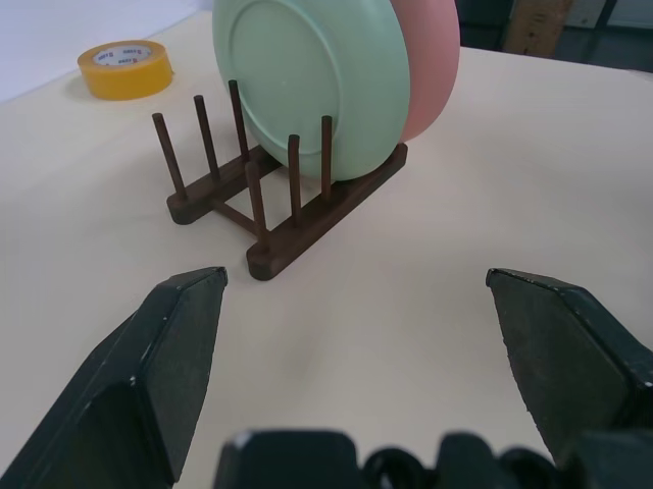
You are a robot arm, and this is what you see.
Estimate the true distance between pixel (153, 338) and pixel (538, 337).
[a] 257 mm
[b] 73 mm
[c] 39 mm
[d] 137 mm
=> b
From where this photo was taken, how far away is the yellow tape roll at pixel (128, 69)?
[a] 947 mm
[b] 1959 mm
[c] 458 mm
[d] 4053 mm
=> c
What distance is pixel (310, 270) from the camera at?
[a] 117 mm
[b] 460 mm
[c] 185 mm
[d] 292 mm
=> d
